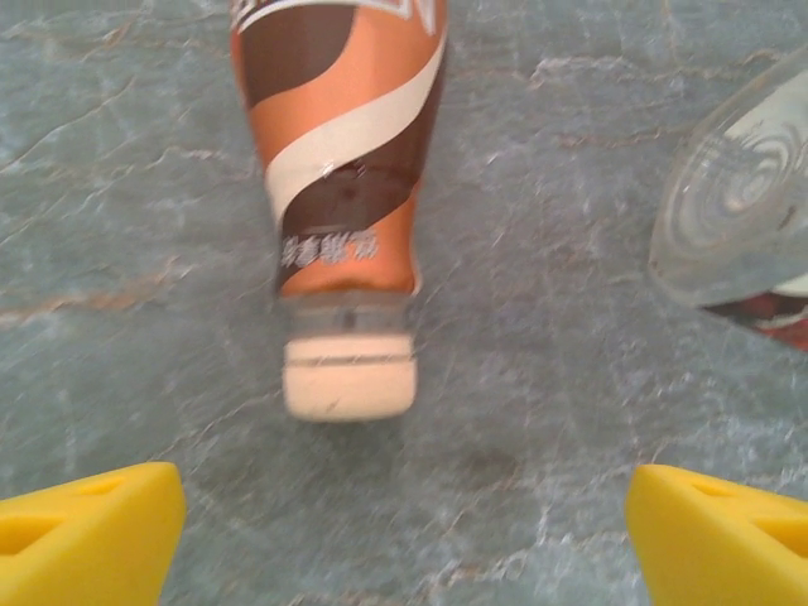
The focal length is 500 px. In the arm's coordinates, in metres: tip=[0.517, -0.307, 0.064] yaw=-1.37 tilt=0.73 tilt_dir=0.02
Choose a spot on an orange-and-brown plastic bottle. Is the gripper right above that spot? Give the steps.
Orange-and-brown plastic bottle: pixel (341, 139)
Going straight down, the gripper lands at: (382, 472)
Offset right in the image: about -0.013 m
Offset up in the image: about 0.073 m
Image right, in the arm's axes = (cos(yaw), sin(yaw)) = (cos(-1.37), sin(-1.37)) = (0.199, -0.980)
Image up, in the arm's axes = (-sin(yaw), cos(yaw)) = (0.980, 0.199)
Move = offset right * image right + offset up * image up = -0.013 * (0.199, -0.980) + 0.073 * (0.980, 0.199) = (0.069, 0.027) m
Goal = tip + move = (0.517, -0.307) + (0.069, 0.027) = (0.586, -0.280) m
Length of the move = sqrt(0.069^2 + 0.027^2) = 0.074 m
Lined up (within 0.02 m)? 0.074 >= 0.02, so no
